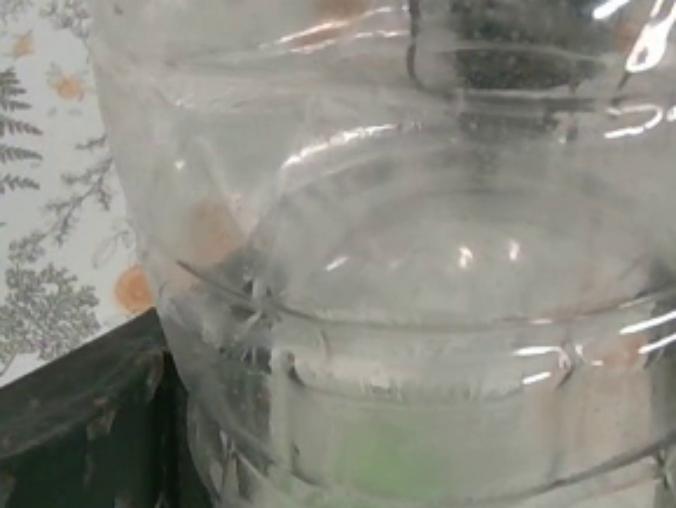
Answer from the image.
(1) Estimate how far pixel x=57, y=312 lies from pixel x=73, y=106 in the physical scene. I need it in mm. Roughly is fine. Tell me briefly.
Solution: Estimated: 137 millimeters.
(2) What's the camera depth reading for pixel x=57, y=312, in mm? Roughly is fine. Tell me briefly.
Solution: I'd estimate 504 millimeters.
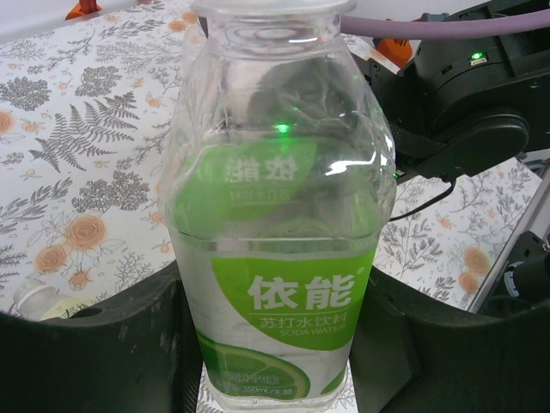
(3) Estimate how far pixel x=231, y=196 lies from pixel x=211, y=274 in the physical scene. I need it in mm. Roughly is fine. Tell me briefly.
Solution: Estimated: 21 millimeters.
(4) What's the camera depth reading for pixel x=231, y=196, in mm? Roughly is fine. Tell me briefly.
Solution: I'd estimate 74 millimeters.
